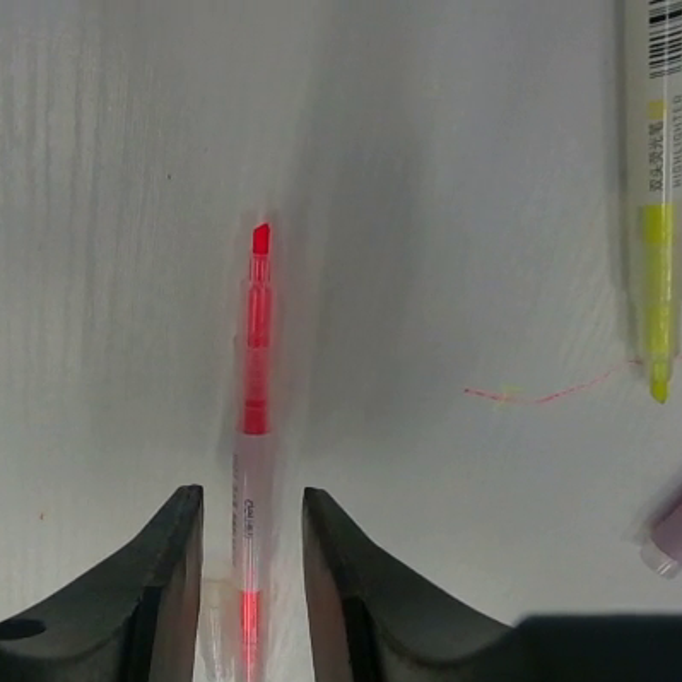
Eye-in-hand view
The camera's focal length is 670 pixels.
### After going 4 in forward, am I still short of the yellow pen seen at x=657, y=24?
No.

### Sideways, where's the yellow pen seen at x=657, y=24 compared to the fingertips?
It's 2.7 in to the right.

